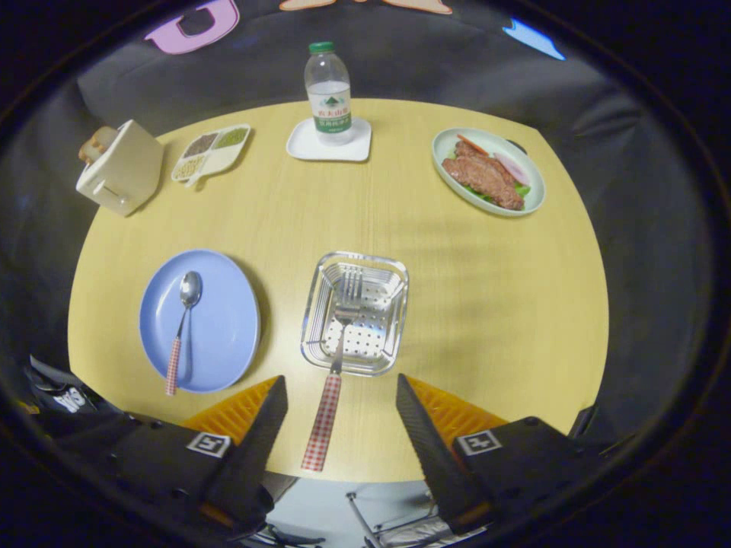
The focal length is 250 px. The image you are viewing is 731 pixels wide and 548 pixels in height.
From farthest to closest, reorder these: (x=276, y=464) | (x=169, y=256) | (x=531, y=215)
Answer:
1. (x=531, y=215)
2. (x=169, y=256)
3. (x=276, y=464)

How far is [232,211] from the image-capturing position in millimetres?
340

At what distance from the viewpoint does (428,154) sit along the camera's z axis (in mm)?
377

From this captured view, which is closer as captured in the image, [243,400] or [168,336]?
[243,400]

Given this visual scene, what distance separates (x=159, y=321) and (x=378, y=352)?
1.072ft

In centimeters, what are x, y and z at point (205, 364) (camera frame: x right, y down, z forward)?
(-21.5, 14.0, 26.5)

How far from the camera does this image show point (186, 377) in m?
0.247

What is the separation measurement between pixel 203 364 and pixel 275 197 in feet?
0.979

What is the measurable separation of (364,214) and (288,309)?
18.0cm

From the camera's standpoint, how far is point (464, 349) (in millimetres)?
291

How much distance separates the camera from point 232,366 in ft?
0.851

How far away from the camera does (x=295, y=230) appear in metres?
0.333

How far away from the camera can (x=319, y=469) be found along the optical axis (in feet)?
0.303

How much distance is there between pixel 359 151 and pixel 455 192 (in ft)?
0.569

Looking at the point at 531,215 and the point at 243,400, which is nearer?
the point at 243,400

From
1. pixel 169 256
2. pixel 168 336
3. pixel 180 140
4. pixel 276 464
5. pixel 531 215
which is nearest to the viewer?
pixel 276 464

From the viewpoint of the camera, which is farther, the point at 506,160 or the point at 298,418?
the point at 506,160

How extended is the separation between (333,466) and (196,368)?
0.247 meters

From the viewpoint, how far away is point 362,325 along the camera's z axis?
280mm

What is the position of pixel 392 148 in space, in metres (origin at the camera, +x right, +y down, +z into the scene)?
(0.050, -0.249, 0.378)

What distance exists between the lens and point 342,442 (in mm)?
252

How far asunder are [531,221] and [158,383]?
692 millimetres

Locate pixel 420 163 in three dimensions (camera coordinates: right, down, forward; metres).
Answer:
(0.094, -0.211, 0.370)
